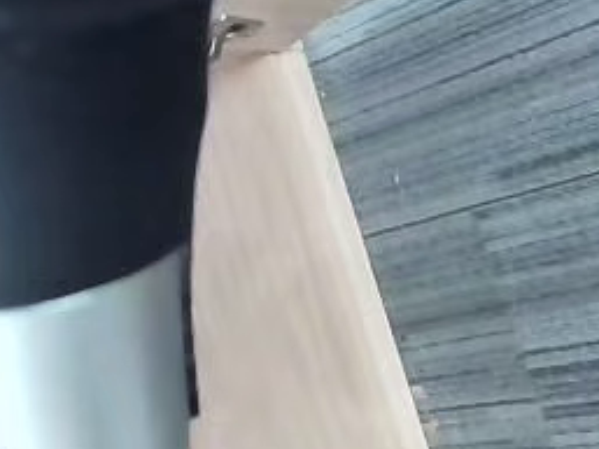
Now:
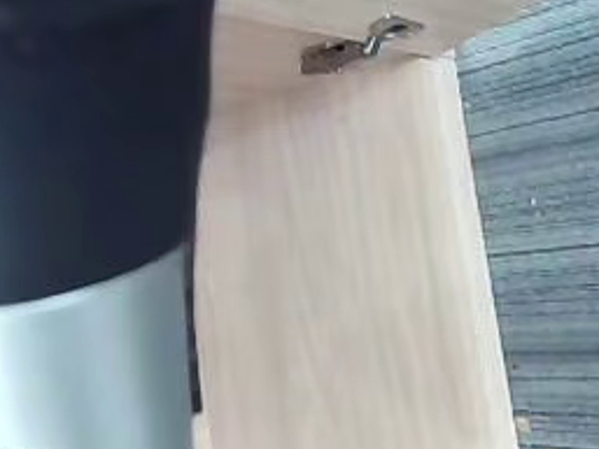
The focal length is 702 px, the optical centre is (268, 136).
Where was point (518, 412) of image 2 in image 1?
[412, 381]
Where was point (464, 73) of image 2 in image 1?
[315, 63]
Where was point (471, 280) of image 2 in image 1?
[349, 258]
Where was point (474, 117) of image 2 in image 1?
[330, 104]
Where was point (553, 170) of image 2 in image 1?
[410, 146]
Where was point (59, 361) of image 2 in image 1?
on the gripper
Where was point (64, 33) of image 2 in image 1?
on the gripper
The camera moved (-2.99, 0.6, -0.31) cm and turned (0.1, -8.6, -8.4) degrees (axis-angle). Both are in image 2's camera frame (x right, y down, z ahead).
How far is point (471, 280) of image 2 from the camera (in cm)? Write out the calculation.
Match in image 1: (349, 258)
Lens distortion: small
Without the rotation = (349, 258) rotated by (-0.1, 8.6, 8.4) degrees = (439, 281)
Shift in x = 439 - 471 = -32 px
Pixels from centre = 439 - 268 = 171 px
Depth = (focal length * move right - pixels from centre * move ahead) / shift = (702 * (-2.99) - 171 * (-0.31)) / (-32) = (-2098.98 - (-53.01)) / (-32) = -2045.97 / (-32) = 63.9 cm
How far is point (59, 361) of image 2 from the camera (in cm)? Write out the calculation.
Match in image 1: it moves with the camera, so can't triangulate
Depth ≈ 6.2 cm
